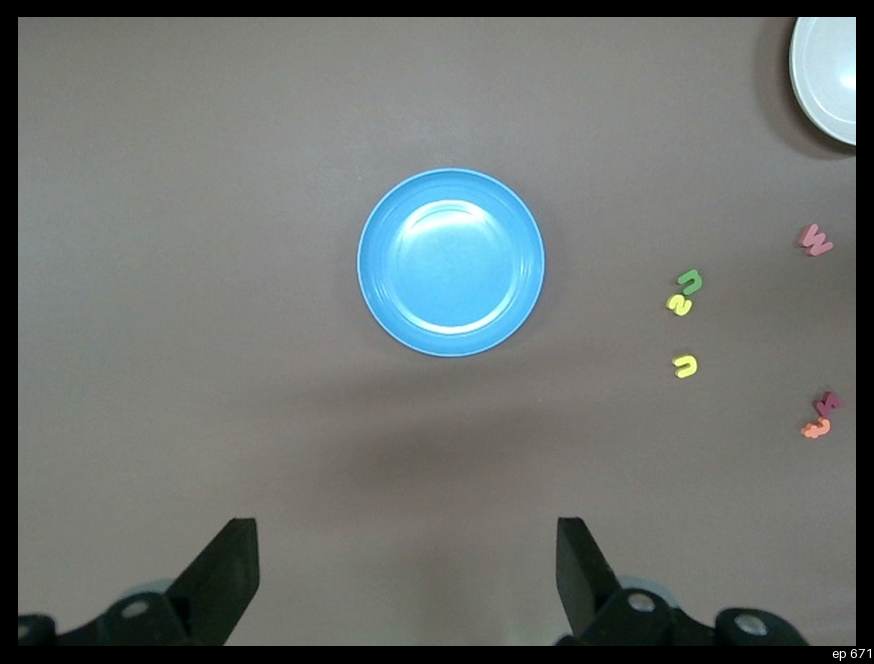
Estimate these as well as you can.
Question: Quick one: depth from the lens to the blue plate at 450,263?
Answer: about 0.555 m

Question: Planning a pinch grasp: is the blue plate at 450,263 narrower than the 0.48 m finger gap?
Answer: yes

